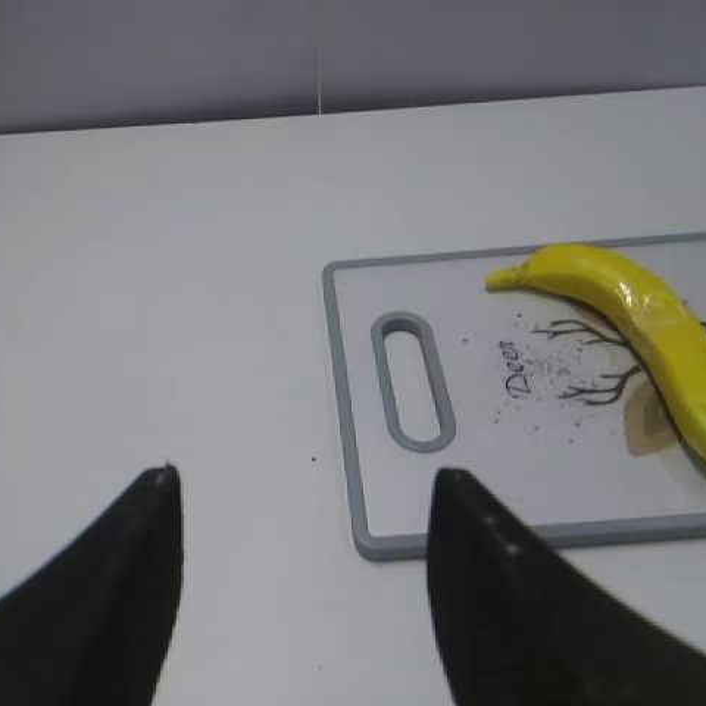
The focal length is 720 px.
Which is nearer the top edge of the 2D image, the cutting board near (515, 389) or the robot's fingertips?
the cutting board near (515, 389)

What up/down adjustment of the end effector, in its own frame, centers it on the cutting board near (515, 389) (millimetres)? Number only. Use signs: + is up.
-116

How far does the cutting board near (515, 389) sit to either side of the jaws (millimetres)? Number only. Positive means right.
+133

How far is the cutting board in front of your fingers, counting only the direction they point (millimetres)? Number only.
304

